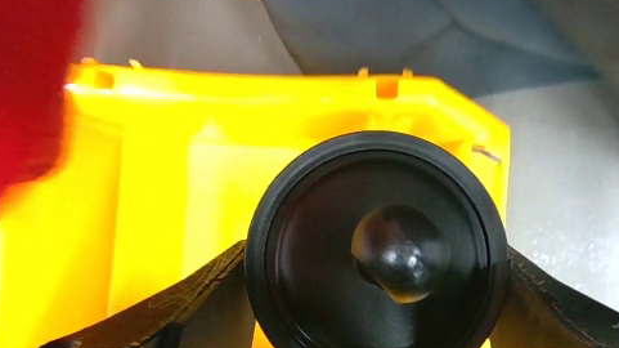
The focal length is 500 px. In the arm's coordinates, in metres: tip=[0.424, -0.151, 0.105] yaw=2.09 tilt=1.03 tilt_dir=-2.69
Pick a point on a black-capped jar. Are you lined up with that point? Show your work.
Black-capped jar: pixel (375, 264)
Going straight down, the gripper lands at: (371, 252)
Error right in the picture: about -0.004 m
Error up in the picture: about -0.003 m
Picture right, in the arm's axes = (cos(yaw), sin(yaw)) = (cos(2.09), sin(2.09)) = (-0.496, 0.868)
Picture up, in the arm's axes = (-sin(yaw), cos(yaw)) = (-0.868, -0.496)
Move = error right * picture right + error up * picture up = -0.004 * (-0.496, 0.868) + (-0.003) * (-0.868, -0.496) = (0.005, -0.002) m
New position = tip + move = (0.424, -0.151) + (0.005, -0.002) = (0.429, -0.153) m
Distance to move = sqrt(0.005^2 + (-0.002)^2) = 0.005 m
Lined up (within 0.02 m)? 0.005 < 0.02, so yes
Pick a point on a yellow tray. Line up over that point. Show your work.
Yellow tray: pixel (143, 213)
Going straight down, the gripper lands at: (371, 252)
Error right in the picture: about -0.095 m
Error up in the picture: about 0.020 m
Picture right, in the arm's axes = (cos(yaw), sin(yaw)) = (cos(2.09), sin(2.09)) = (-0.496, 0.868)
Picture up, in the arm's axes = (-sin(yaw), cos(yaw)) = (-0.868, -0.496)
Move = error right * picture right + error up * picture up = -0.095 * (-0.496, 0.868) + 0.020 * (-0.868, -0.496) = (0.030, -0.092) m
New position = tip + move = (0.424, -0.151) + (0.030, -0.092) = (0.454, -0.243) m
Distance to move = sqrt(0.030^2 + (-0.092)^2) = 0.097 m
Lined up before the move (within 0.02 m)? 0.097 >= 0.02, so no
